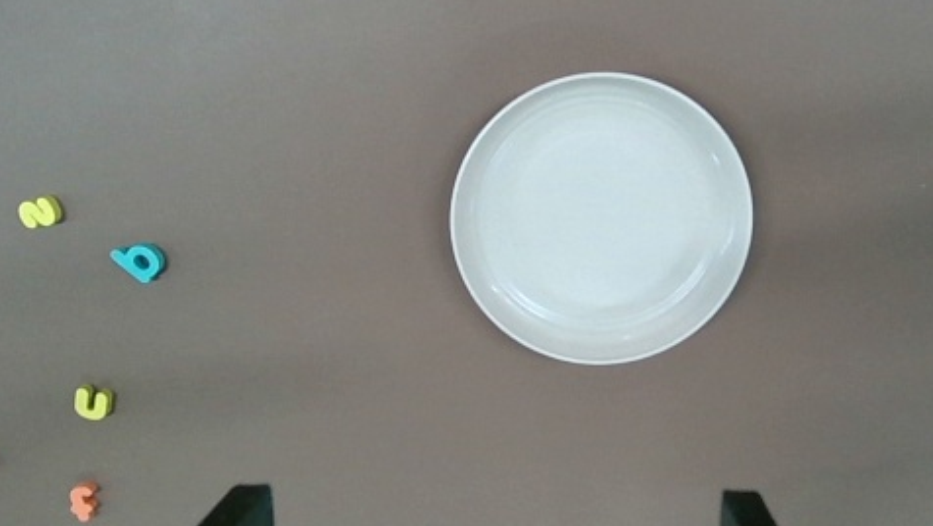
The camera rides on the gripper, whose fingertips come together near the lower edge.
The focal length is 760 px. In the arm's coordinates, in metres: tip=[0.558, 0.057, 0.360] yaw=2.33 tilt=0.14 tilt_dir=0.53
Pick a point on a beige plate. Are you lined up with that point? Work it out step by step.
Beige plate: pixel (600, 218)
Where the gripper would land: (548, 187)
Offset right in the image ~ 0.035 m
Offset up in the image ~ -0.022 m
Image right, in the arm's axes = (cos(yaw), sin(yaw)) = (cos(2.33), sin(2.33)) = (-0.688, 0.725)
Image up, in the arm's axes = (-sin(yaw), cos(yaw)) = (-0.725, -0.688)
Move = offset right * image right + offset up * image up = 0.035 * (-0.688, 0.725) + (-0.022) * (-0.725, -0.688) = (-0.008, 0.041) m
Target = tip + move = (0.558, 0.057) + (-0.008, 0.041) = (0.550, 0.098) m
Length of the move = sqrt((-0.008)**2 + 0.041**2) = 0.042 m
Lined up (within 0.02 m)? 0.042 >= 0.02, so no
